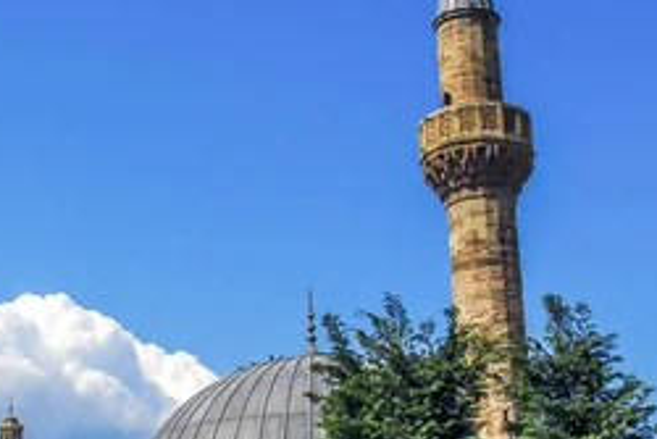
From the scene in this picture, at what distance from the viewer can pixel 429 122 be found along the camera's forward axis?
80.1 ft

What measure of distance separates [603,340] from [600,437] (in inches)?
47.6

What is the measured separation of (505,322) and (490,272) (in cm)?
103

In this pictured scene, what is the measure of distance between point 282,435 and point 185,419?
2.71 meters

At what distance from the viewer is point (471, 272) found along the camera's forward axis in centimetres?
2314

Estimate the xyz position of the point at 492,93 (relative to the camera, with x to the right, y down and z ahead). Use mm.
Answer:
(3166, -2439, 24524)

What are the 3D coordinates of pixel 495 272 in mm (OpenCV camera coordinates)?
(3054, 988, 23014)

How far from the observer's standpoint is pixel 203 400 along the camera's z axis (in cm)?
2386

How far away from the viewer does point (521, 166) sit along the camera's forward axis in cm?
2400

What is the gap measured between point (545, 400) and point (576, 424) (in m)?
0.43

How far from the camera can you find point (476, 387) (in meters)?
15.0

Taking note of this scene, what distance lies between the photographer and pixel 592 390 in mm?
14214

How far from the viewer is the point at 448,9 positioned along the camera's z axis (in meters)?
25.1

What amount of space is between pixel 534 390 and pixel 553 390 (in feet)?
0.68

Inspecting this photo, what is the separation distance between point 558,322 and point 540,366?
1.84 ft

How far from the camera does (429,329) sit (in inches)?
590

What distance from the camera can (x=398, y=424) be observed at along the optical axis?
570 inches

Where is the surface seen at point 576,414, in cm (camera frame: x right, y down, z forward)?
(278, 220, 1402)
